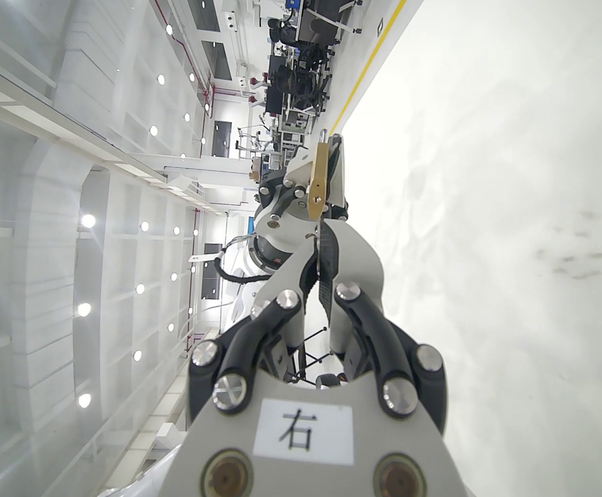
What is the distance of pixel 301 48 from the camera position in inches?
147.14

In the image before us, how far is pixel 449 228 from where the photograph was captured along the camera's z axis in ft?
0.813

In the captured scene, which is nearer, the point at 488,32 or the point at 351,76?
the point at 488,32

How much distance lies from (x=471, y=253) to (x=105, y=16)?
16.277 feet

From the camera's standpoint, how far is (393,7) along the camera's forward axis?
67.30 inches

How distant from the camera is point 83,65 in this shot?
255.6 cm

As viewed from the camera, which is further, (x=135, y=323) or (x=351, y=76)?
(x=135, y=323)

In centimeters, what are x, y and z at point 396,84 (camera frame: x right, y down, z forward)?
(15.7, -26.5, 34.7)

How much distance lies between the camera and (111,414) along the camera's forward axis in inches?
141.82

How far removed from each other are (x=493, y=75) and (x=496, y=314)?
0.214 metres

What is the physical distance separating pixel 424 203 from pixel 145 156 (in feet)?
16.425

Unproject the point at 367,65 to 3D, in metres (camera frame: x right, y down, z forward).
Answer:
(0.726, -1.978, 2.301)

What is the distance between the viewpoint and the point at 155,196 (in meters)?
4.709

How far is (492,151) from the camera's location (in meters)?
0.192

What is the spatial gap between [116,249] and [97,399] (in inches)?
90.42

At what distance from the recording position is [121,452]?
3738 mm

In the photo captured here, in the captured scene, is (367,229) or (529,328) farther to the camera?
(367,229)
